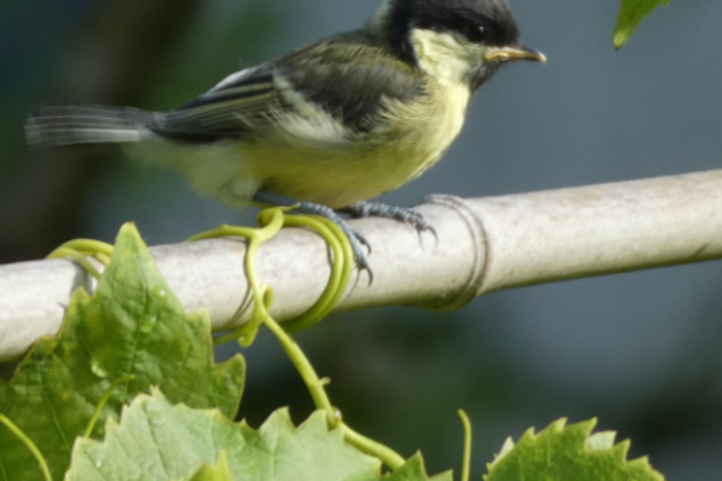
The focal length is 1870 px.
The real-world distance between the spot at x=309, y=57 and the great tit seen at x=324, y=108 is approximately 2 centimetres.
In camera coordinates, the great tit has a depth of 43 centimetres.
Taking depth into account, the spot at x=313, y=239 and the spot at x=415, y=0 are 20 centimetres apart.
